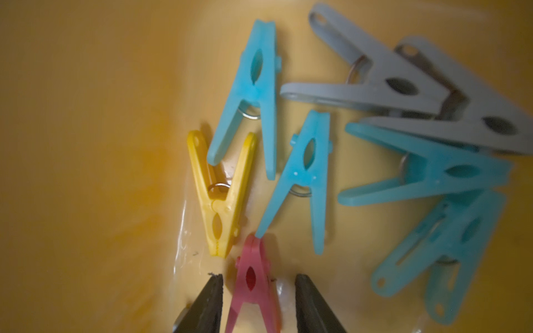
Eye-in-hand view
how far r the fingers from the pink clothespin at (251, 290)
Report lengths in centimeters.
0.7 cm
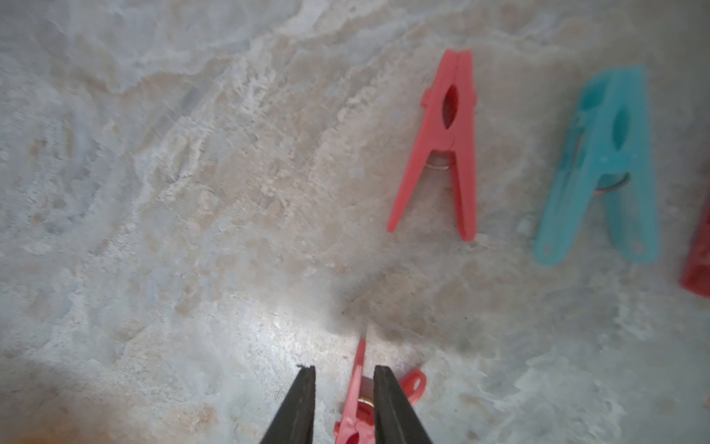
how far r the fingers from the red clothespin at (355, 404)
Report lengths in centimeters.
1.8 cm
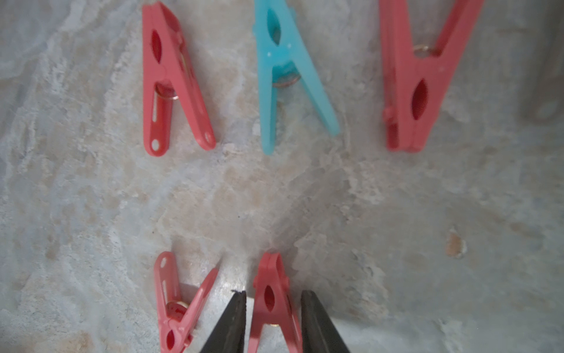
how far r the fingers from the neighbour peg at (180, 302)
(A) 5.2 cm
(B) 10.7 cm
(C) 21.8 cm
A
